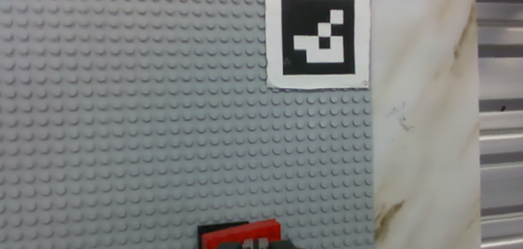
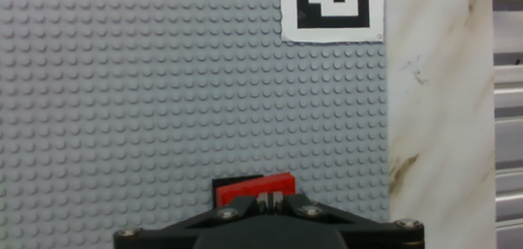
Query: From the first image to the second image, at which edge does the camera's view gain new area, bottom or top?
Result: bottom
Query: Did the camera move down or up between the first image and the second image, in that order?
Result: down
